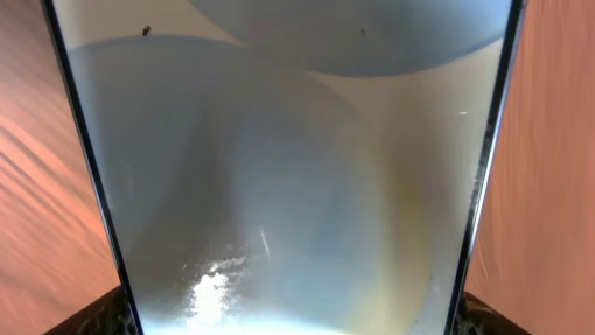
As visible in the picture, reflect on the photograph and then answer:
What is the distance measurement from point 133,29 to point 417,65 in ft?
0.160

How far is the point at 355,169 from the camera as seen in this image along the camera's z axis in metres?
0.072

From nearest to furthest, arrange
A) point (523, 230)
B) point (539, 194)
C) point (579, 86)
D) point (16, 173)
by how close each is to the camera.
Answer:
point (16, 173) < point (579, 86) < point (539, 194) < point (523, 230)

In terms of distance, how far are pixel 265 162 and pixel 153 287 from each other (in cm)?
3.8

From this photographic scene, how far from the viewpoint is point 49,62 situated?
144 mm

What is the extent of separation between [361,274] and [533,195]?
268 millimetres

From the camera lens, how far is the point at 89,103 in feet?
0.229

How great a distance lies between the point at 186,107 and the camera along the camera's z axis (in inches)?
2.68

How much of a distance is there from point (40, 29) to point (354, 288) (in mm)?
141

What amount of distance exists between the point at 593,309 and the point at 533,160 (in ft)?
1.292

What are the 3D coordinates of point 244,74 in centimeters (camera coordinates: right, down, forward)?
(-0.9, -1.6, 6.6)

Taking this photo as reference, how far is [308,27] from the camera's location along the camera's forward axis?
0.207 ft

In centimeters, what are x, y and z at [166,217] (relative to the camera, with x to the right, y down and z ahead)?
(-2.7, 1.0, 7.7)

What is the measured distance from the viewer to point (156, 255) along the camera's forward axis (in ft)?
0.261

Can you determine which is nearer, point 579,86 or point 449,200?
point 449,200

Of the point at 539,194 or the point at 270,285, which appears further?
the point at 539,194

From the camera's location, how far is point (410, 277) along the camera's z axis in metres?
0.081

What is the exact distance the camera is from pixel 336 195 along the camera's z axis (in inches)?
2.91

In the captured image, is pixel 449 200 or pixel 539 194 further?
pixel 539 194

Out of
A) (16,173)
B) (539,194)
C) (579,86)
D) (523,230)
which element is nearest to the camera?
(16,173)

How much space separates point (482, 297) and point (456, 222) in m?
0.364

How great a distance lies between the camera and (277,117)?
69 mm

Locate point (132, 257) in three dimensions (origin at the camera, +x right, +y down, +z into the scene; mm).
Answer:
(-35, 19, 80)
